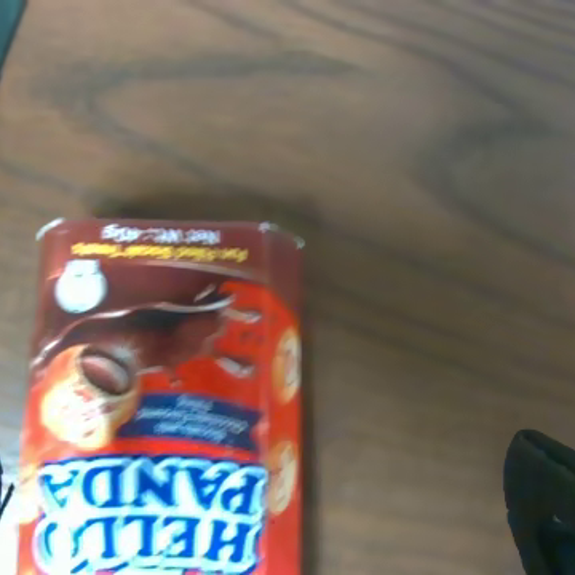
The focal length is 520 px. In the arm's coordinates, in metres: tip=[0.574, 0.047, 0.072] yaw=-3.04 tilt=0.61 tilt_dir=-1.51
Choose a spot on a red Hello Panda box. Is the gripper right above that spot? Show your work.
Red Hello Panda box: at (170, 398)
Spot straight below the gripper: (240, 449)
Offset right in the image: about -0.018 m
Offset up in the image: about 0.012 m
Image right, in the arm's axes = (cos(yaw), sin(yaw)) = (cos(-3.04), sin(-3.04)) = (-0.995, -0.101)
Image up, in the arm's axes = (-sin(yaw), cos(yaw)) = (0.101, -0.995)
Move = offset right * image right + offset up * image up = -0.018 * (-0.995, -0.101) + 0.012 * (0.101, -0.995) = (0.019, -0.010) m
New position = tip + move = (0.574, 0.047) + (0.019, -0.010) = (0.593, 0.037) m
Distance to move = sqrt(0.019^2 + (-0.010)^2) = 0.021 m
Lined up (within 0.02 m)? 0.021 >= 0.02, so no
